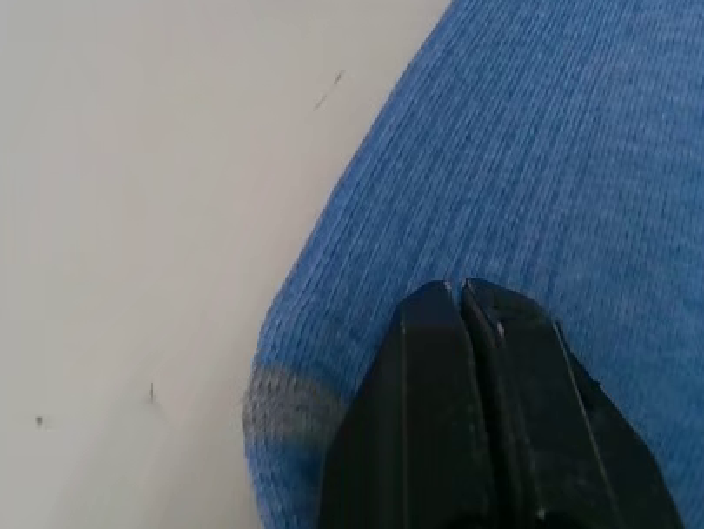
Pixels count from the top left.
The point at (355, 340) has a depth from the camera of 9 centimetres.
The point at (32, 441) has a depth from the camera of 11 centimetres.
The point at (263, 352) has a depth from the camera of 10 centimetres.
The point at (524, 35) has a depth from the camera of 12 centimetres.
The point at (68, 512) has a depth from the camera of 10 centimetres.
